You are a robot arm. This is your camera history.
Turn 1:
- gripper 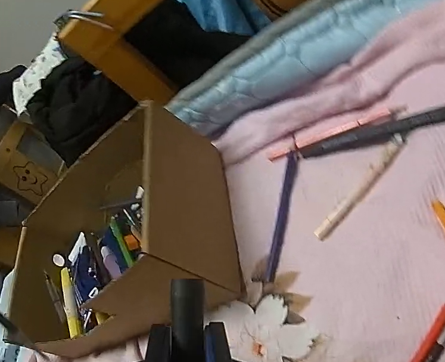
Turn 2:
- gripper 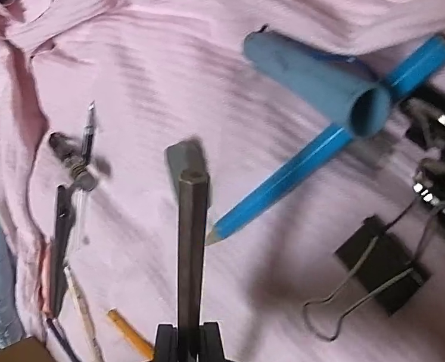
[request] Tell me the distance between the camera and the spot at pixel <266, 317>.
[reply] The distance between the camera and the spot at pixel <266, 317> comes out to 13.9 cm.
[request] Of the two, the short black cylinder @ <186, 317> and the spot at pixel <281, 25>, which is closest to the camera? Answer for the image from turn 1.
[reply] When the short black cylinder @ <186, 317> and the spot at pixel <281, 25> are compared by distance to the camera, the closer is the short black cylinder @ <186, 317>.
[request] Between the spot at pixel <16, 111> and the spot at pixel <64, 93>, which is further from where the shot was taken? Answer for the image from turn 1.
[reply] As for the spot at pixel <64, 93> and the spot at pixel <16, 111>, the farther away is the spot at pixel <16, 111>.
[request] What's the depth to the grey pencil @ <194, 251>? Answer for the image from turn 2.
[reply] The distance from the camera to the grey pencil @ <194, 251> is 9.3 cm.
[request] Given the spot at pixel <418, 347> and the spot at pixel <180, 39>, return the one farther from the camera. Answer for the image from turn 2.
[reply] Looking at the spot at pixel <418, 347> and the spot at pixel <180, 39>, the one further back is the spot at pixel <180, 39>.
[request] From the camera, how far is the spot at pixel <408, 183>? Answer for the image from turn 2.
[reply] The camera sees the spot at pixel <408, 183> at a depth of 9.4 cm.
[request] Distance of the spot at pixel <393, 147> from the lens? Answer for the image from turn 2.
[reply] From the lens, the spot at pixel <393, 147> is about 9.7 cm away.
